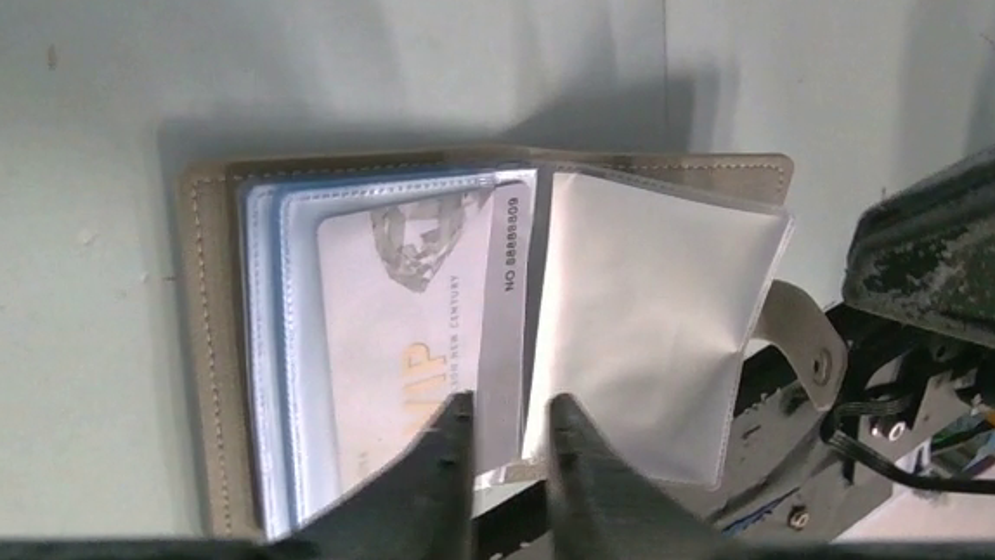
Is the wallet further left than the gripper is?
No.
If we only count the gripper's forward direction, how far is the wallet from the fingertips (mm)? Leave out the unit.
94
